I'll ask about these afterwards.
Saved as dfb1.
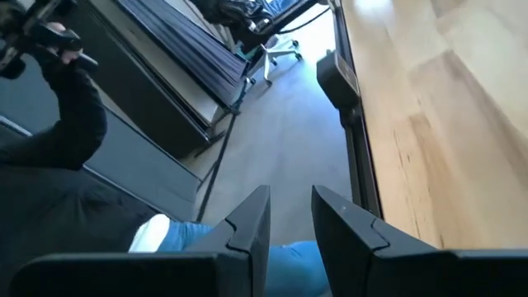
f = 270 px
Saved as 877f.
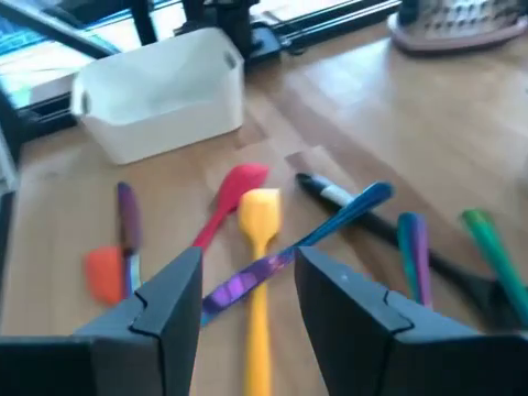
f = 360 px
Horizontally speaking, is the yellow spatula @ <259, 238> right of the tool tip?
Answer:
yes
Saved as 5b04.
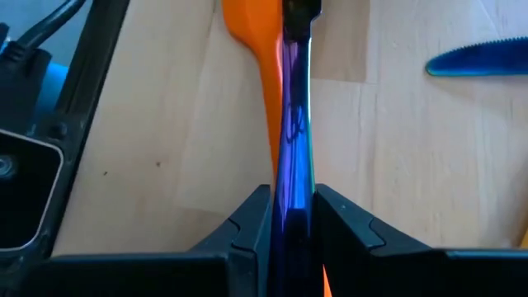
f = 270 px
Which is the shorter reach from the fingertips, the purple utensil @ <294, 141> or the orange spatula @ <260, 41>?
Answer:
the purple utensil
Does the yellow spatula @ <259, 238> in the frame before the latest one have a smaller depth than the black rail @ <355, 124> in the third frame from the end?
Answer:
no
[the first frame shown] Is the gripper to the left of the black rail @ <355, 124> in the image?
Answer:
yes
